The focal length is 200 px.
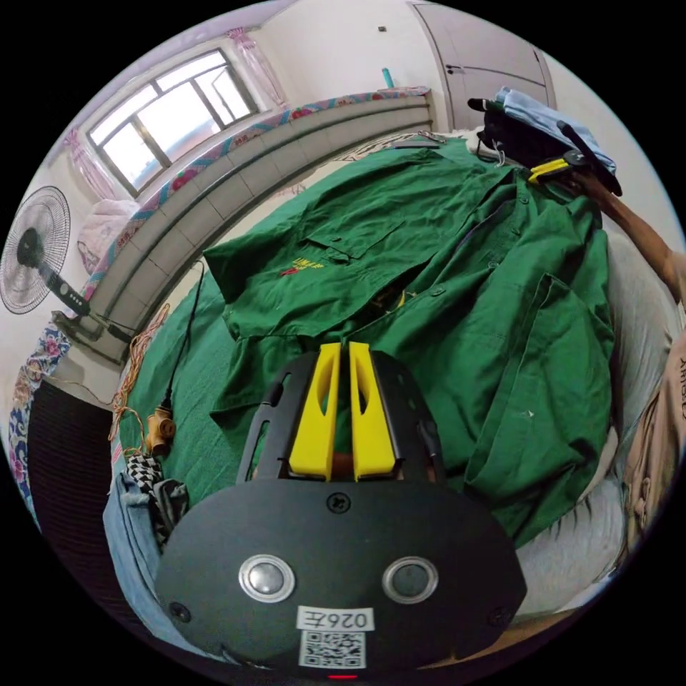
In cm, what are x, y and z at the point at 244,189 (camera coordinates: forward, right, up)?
(81.6, -56.4, 88.4)

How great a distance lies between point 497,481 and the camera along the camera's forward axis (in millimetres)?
86

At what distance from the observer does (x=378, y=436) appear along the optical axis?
2.80 inches

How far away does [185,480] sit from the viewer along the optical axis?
22.2cm

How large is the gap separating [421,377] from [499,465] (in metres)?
0.098

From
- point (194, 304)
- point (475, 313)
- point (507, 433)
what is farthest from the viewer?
point (194, 304)

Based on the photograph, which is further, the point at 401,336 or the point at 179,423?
the point at 179,423

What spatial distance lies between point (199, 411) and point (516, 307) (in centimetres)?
43.1

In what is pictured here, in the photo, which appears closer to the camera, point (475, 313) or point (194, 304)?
point (475, 313)

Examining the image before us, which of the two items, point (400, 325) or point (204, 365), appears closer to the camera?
point (400, 325)

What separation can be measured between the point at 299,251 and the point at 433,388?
0.324 metres

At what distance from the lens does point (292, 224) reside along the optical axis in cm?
35.2

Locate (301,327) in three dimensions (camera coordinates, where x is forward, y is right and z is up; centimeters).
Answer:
(21.0, -4.7, 2.4)

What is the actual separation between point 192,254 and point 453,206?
1.214 metres

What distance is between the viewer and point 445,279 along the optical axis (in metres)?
0.217

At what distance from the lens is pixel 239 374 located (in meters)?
0.222

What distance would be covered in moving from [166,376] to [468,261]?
1.962 ft

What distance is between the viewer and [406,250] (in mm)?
264

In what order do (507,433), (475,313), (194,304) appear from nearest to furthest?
(507,433)
(475,313)
(194,304)

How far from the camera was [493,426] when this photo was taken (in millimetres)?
114

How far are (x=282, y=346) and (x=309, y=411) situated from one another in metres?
0.148

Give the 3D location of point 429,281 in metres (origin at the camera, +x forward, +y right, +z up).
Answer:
(0.224, 0.101, 0.083)

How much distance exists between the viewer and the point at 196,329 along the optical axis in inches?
14.04
